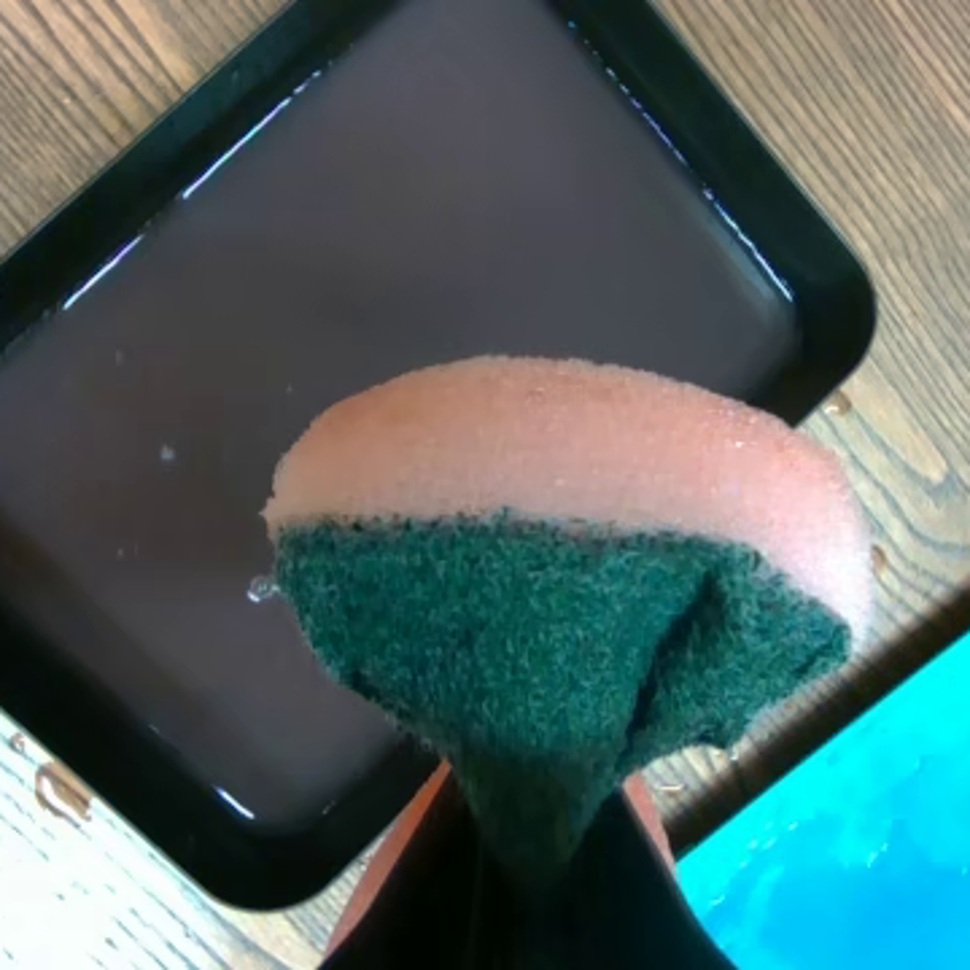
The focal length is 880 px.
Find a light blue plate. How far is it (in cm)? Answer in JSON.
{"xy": [952, 847], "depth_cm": 33.5}
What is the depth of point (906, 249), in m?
0.318
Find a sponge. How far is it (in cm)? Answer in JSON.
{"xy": [575, 577], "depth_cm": 6.7}
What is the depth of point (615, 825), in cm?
7.4
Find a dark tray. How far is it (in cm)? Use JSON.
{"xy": [486, 265], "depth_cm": 28.8}
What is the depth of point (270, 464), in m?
0.280
